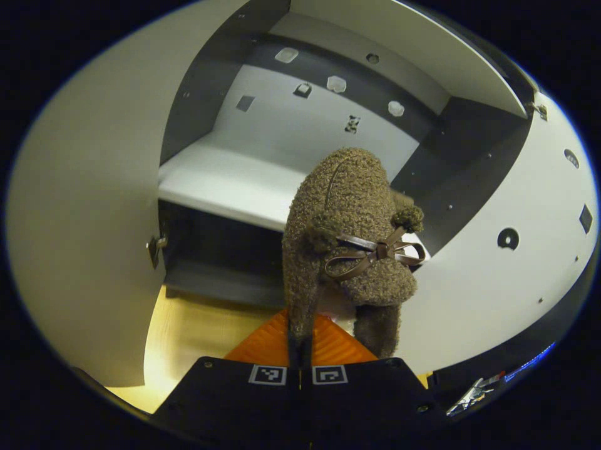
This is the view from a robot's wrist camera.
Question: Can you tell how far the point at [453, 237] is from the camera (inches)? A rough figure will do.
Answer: Depth: 13 inches.

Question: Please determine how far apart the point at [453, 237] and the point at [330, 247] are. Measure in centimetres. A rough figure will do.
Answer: The distance is about 38 centimetres.

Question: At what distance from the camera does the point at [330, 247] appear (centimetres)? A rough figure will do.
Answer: 12 centimetres from the camera.

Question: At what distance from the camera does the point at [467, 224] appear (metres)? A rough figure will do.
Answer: It's about 0.31 metres away.

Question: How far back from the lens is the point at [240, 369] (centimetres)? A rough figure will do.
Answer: The point at [240, 369] sits about 6 centimetres away.

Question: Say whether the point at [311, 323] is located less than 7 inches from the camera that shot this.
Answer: yes

